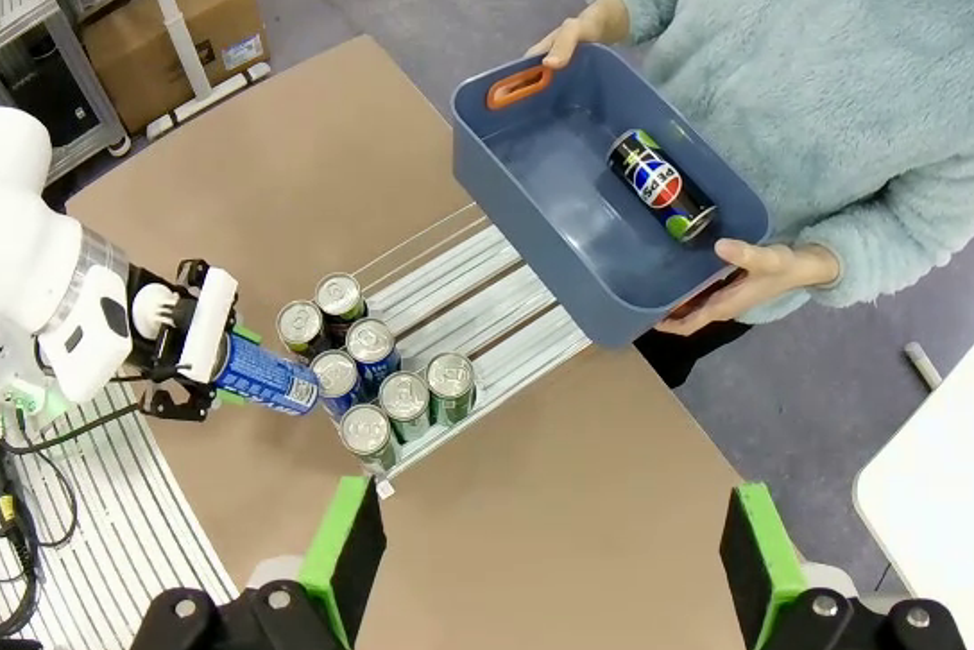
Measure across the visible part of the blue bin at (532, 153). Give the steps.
Actual size ≈ 30.2 cm
Edge pixels: (507, 67), (694, 293)
Size in the image = √((694 − 507)² + (293 − 67)²) = 293 px
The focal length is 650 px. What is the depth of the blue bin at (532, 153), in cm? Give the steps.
Depth = focal length × actual size / size in the image = 650 × 30.2 / 293 = 67.0 cm
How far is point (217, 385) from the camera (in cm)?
51.3
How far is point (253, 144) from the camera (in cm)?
90.9
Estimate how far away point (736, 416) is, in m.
1.798
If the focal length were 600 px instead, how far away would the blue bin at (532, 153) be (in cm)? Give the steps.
Depth = focal length × actual size / size in the image = 600 × 30.2 / 293 = 61.8 cm
